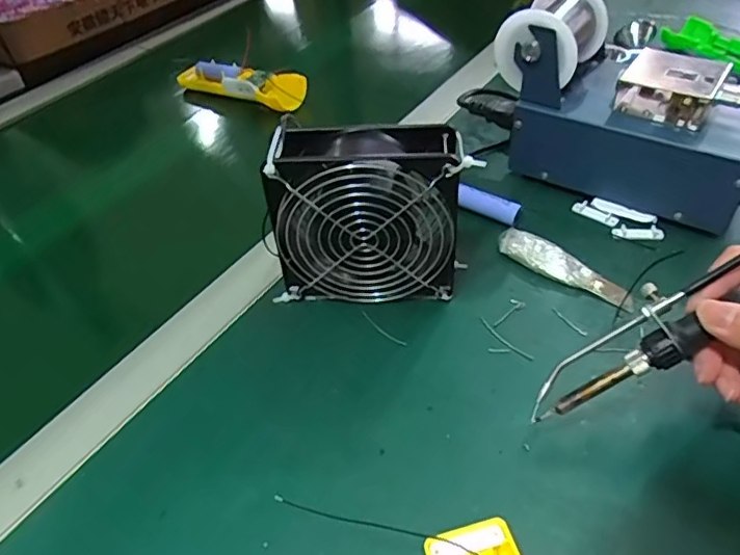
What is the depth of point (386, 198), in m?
0.379
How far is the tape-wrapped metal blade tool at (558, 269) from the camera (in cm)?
43.6
